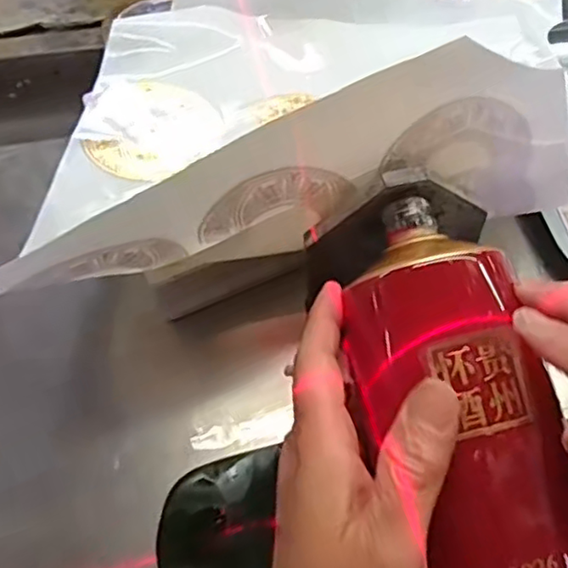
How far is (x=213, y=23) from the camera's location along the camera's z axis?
438mm

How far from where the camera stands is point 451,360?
239mm

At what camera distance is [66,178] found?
0.370m

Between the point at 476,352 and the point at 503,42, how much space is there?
0.937 ft

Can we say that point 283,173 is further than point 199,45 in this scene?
No

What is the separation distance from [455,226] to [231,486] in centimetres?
18.1

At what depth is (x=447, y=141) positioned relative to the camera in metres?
0.292

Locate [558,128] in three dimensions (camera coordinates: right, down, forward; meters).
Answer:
(0.143, -0.081, 0.299)

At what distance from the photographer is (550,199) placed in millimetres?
337

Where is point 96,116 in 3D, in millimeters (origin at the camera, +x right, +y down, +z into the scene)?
(-115, -107, 394)

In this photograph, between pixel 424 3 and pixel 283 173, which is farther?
pixel 424 3

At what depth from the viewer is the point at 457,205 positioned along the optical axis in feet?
1.007

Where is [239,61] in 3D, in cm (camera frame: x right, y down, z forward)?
(-3.0, -15.8, 42.4)

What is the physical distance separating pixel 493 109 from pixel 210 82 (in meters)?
0.208

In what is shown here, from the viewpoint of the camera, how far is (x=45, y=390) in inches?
15.45

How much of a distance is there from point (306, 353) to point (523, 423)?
8.8cm

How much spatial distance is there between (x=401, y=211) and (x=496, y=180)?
66 mm

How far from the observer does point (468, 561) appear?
24.0 cm

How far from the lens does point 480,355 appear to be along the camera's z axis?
23.9 cm

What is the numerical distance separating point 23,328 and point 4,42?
22.1 centimetres
